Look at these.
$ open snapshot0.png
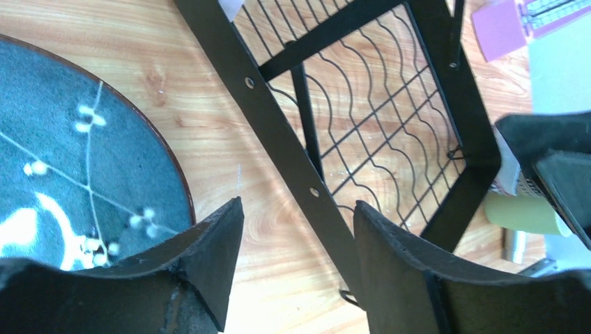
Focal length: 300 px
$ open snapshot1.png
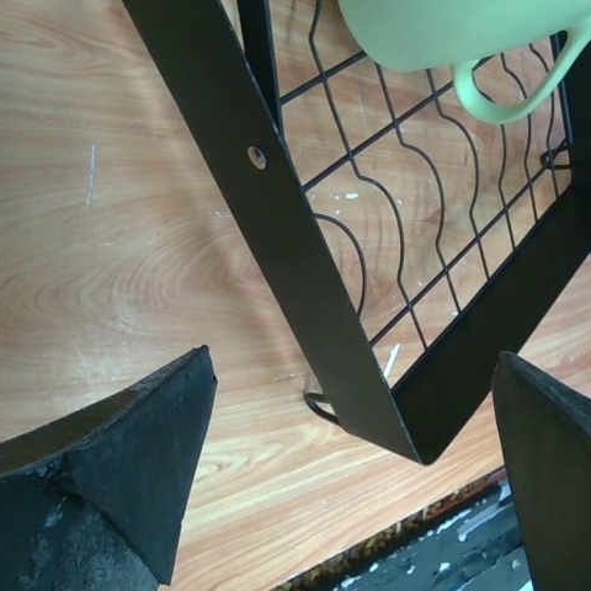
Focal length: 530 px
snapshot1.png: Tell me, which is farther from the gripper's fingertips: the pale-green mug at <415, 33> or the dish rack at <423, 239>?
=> dish rack
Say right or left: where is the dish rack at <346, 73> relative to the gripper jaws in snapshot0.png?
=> right
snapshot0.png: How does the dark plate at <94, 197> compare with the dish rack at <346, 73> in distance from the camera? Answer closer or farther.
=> closer
